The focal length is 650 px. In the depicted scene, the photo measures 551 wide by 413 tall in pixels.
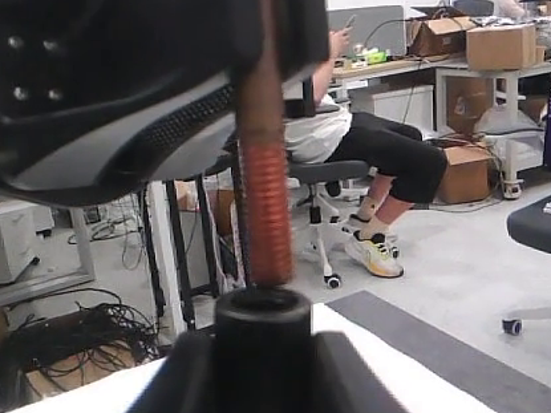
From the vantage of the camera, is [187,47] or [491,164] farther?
[491,164]

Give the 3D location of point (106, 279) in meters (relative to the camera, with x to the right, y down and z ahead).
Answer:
(-0.758, 0.328, 2.912)

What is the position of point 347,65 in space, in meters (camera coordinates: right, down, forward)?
(0.398, -0.783, 3.621)

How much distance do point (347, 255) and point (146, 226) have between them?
1.01 meters

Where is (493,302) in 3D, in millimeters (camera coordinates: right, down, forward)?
(785, 345, 2379)

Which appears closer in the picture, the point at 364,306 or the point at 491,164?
the point at 364,306

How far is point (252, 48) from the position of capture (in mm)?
111

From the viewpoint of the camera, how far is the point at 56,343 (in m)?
1.99

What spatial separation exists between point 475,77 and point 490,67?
173 millimetres

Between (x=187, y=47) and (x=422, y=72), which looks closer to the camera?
(x=187, y=47)

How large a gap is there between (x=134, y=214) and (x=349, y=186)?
1.21 m

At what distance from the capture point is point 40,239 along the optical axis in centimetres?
342.1

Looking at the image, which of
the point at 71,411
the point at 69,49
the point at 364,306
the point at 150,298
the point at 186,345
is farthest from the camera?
the point at 150,298

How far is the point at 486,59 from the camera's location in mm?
3277

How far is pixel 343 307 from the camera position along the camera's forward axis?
88.0cm

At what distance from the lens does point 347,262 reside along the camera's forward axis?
9.389 ft

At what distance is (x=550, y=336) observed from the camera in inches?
83.27

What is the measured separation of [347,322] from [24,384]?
133.1 centimetres

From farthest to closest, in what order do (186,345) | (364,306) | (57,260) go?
1. (57,260)
2. (364,306)
3. (186,345)

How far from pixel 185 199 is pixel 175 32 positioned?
2.51 metres

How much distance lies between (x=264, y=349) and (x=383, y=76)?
3.65 metres

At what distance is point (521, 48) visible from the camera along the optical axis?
3.12 m

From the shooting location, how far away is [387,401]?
0.09 metres
